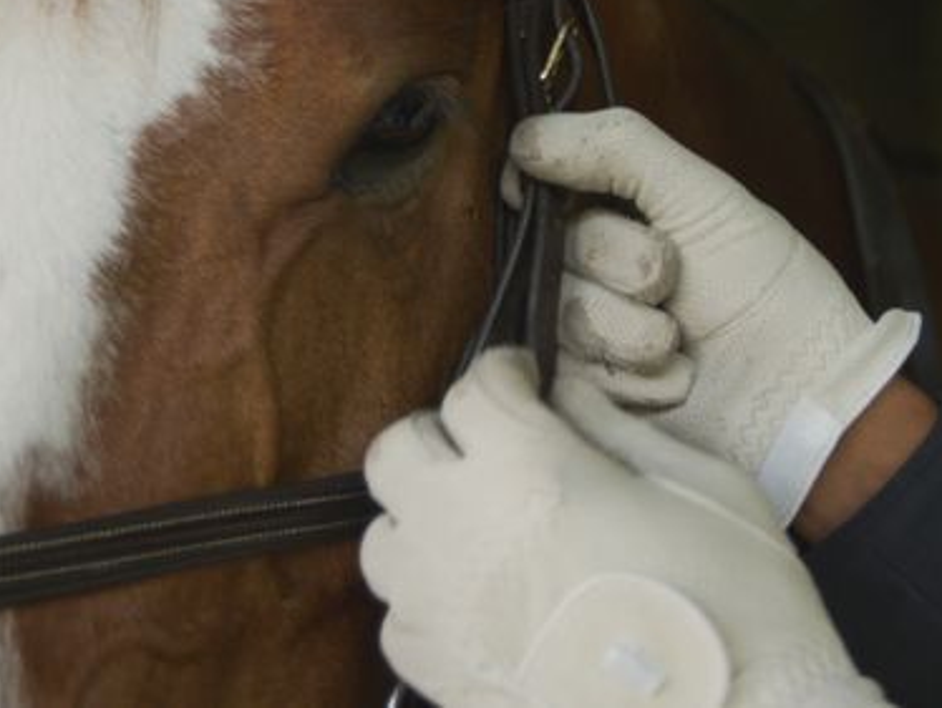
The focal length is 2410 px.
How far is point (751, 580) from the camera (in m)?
0.723
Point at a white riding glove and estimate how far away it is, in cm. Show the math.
Position in the image: (724, 301)
Endpoints: (567, 114), (834, 447)
Span in pixels = sqrt((834 - 567)^2 + (447 - 114)^2) = 427 px
Actual span ≈ 14.5 cm
Depth = focal length * actual span / span in pixels = 2410 * 14.5 / 427 = 81.8 cm
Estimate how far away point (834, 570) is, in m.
0.823
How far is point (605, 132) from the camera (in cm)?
81.4
